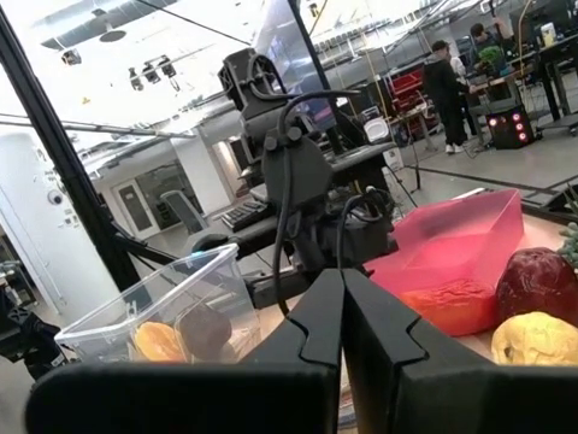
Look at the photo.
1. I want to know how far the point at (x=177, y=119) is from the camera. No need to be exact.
180 inches
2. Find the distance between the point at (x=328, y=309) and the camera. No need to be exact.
3 inches
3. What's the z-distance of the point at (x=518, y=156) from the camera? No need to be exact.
156 inches
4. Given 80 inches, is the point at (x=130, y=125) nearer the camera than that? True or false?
False
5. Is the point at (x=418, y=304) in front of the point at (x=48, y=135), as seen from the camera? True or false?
True
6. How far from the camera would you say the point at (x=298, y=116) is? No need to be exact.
17 inches
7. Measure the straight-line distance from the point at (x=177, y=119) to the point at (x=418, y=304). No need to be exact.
179 inches
